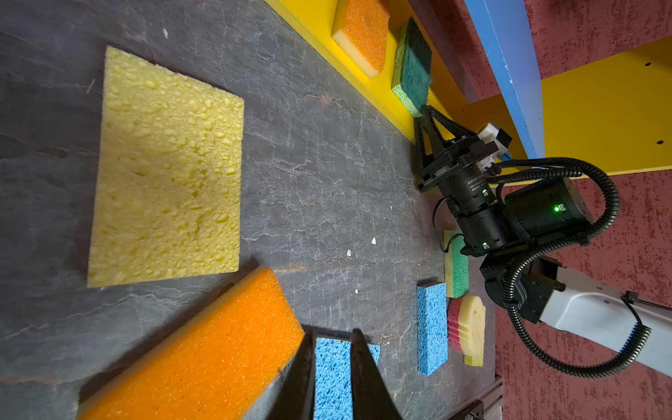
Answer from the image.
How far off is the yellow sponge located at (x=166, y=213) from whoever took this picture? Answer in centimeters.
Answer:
14.1cm
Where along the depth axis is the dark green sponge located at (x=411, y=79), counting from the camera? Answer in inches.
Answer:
13.1in
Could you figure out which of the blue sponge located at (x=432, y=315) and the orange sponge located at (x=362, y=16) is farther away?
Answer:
the blue sponge
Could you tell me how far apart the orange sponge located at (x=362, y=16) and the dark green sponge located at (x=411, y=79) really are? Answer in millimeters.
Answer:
111mm
